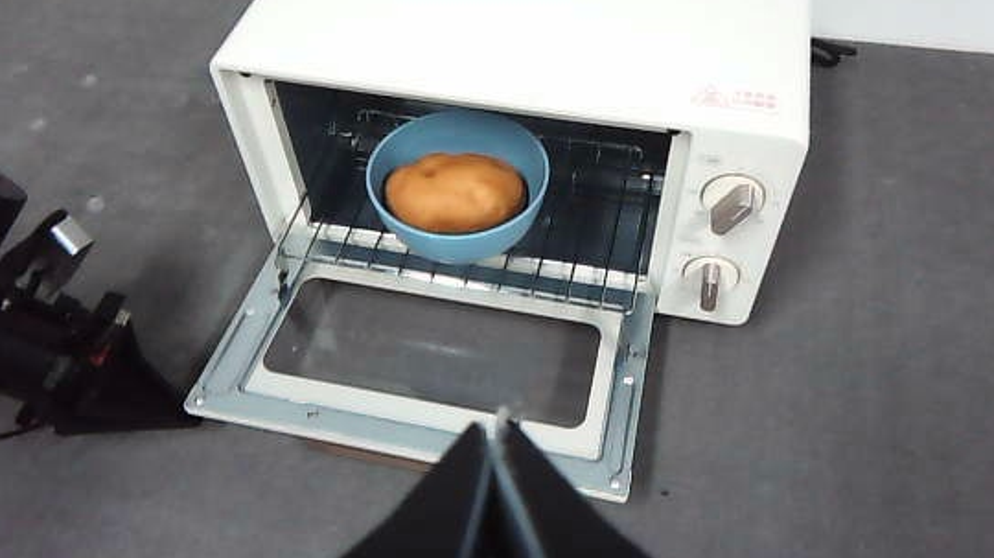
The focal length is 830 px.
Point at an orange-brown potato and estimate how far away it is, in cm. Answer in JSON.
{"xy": [457, 190], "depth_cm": 52.6}
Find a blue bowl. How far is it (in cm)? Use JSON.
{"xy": [457, 253], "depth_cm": 52.7}
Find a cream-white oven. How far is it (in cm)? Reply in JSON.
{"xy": [540, 8], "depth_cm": 53.4}
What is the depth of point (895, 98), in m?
0.79
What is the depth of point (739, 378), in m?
0.60
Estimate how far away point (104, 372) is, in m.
0.51
